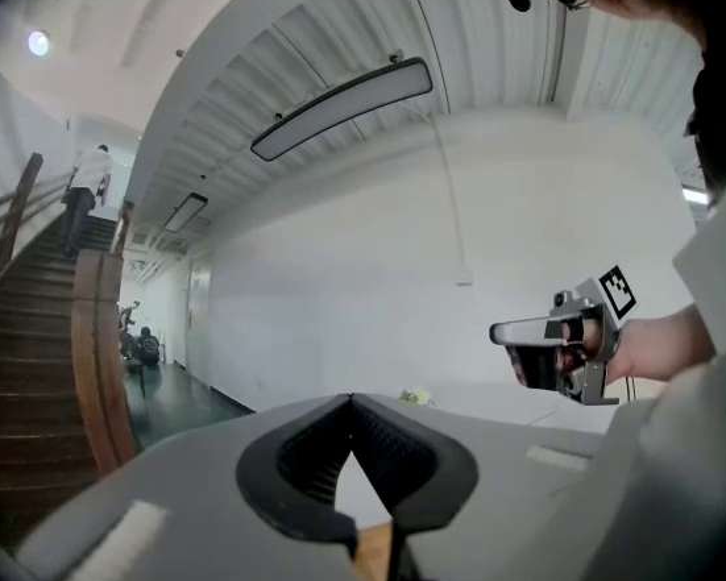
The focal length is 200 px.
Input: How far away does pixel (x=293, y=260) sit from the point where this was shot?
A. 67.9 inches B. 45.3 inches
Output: A. 67.9 inches
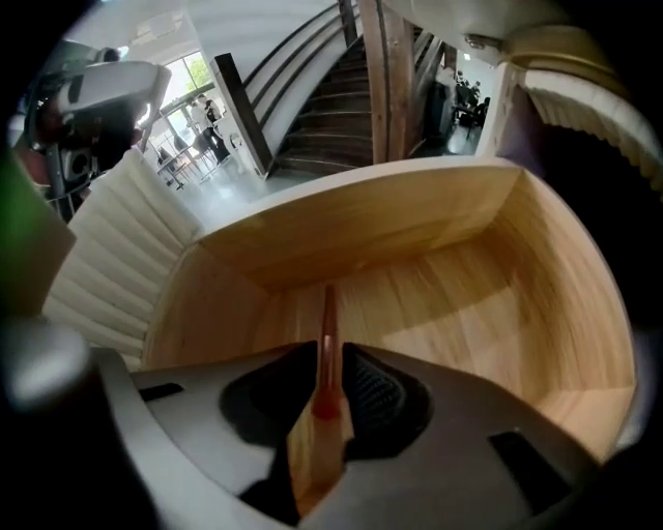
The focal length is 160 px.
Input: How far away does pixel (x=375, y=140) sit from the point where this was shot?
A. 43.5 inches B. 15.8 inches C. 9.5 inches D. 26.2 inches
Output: D. 26.2 inches
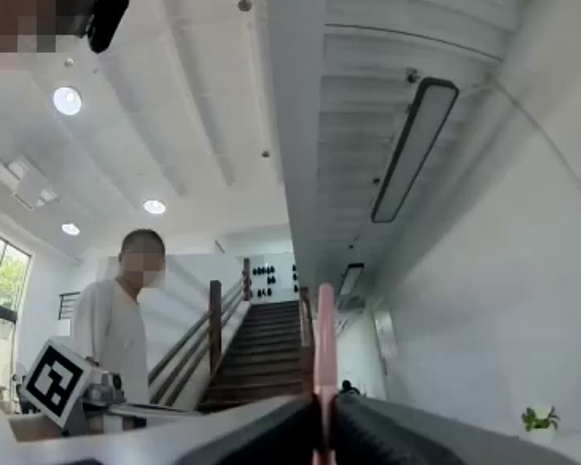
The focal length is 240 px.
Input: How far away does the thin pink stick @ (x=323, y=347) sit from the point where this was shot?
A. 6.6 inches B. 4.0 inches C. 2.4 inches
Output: B. 4.0 inches
